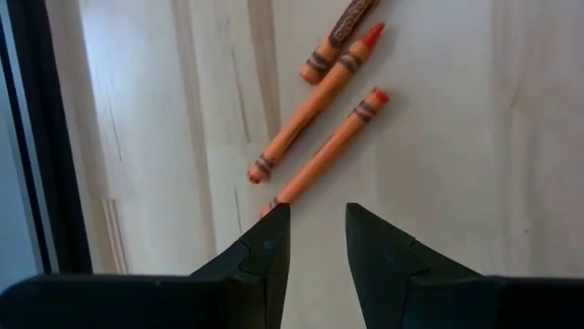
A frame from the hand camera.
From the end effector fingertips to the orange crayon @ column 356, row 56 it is seven centimetres.
